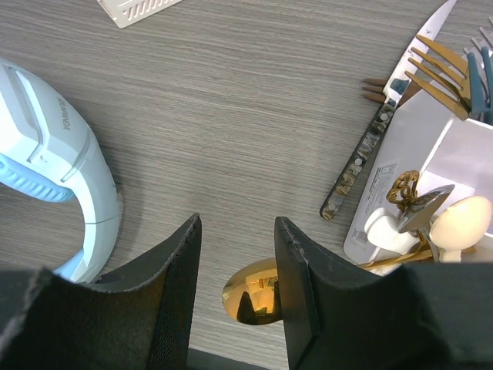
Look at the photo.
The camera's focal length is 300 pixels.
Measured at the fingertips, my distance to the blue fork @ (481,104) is 5.2 in.
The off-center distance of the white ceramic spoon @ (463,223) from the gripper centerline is 4.5 in to the right.
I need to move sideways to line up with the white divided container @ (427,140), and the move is 4.3 in to the right.
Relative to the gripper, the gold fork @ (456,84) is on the right.
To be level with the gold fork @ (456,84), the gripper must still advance 1.8 in.
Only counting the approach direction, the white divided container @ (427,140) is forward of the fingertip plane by 2.0 in.
